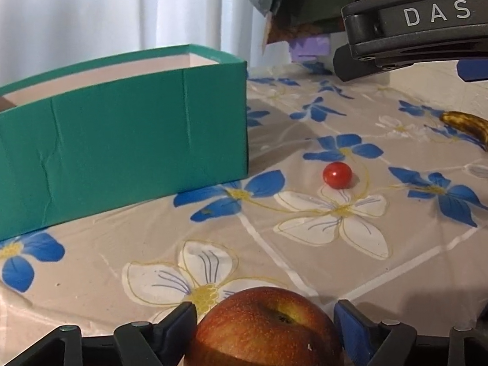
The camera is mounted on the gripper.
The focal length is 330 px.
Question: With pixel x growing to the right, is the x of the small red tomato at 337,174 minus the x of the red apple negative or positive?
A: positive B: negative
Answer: A

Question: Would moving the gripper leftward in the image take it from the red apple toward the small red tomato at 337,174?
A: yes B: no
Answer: B

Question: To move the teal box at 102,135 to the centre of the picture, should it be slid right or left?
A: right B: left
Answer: A

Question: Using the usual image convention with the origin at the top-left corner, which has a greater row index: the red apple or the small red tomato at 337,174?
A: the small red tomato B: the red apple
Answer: B

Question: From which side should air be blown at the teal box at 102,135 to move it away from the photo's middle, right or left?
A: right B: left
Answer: A

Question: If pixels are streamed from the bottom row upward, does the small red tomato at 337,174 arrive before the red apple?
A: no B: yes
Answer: A

